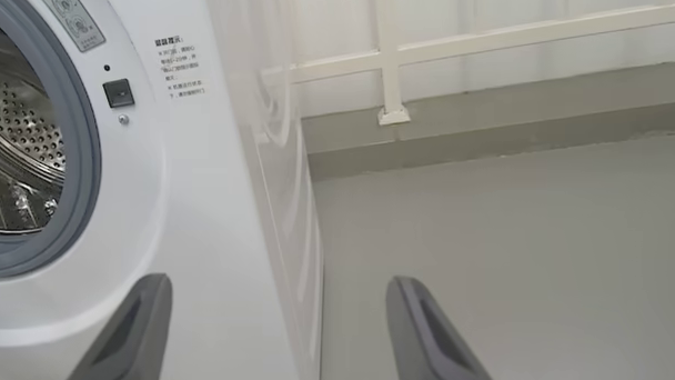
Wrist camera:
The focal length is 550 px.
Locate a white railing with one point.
<555, 29>

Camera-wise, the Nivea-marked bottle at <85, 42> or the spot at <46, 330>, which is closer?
No Nivea-marked bottle visible.

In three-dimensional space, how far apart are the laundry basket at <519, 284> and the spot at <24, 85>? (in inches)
Not in this picture.

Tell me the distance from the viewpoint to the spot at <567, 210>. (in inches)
~42.6 inches.

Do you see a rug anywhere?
No.

